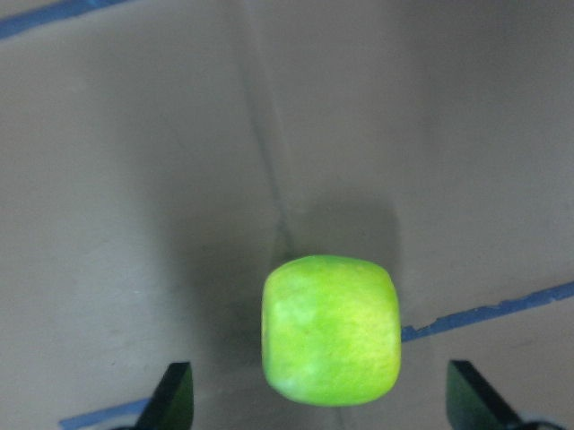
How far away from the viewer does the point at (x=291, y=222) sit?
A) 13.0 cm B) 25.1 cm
B

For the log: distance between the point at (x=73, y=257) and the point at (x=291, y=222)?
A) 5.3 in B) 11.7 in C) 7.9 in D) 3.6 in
A

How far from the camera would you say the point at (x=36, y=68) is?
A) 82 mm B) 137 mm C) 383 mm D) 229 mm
D

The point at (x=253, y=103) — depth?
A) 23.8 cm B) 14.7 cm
A

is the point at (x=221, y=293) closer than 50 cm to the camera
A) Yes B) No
A

